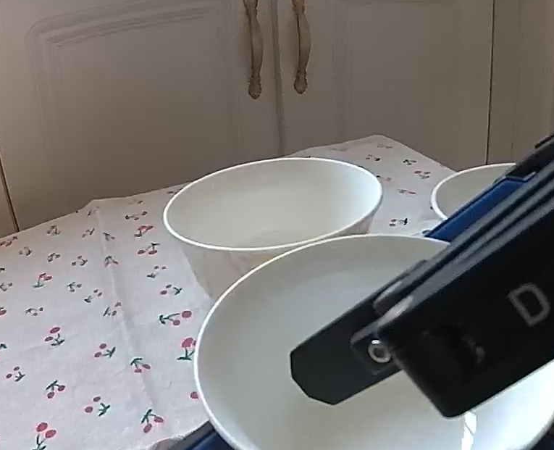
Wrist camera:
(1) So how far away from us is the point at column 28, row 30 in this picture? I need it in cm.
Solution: 57.7 centimeters
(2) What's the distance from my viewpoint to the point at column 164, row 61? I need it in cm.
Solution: 65.9 centimeters
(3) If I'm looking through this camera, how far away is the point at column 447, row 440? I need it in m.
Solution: 0.151 meters
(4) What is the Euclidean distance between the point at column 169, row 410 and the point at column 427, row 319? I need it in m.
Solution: 0.176 meters
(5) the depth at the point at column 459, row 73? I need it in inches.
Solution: 32.2 inches
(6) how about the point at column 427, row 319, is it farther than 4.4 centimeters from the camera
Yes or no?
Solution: yes
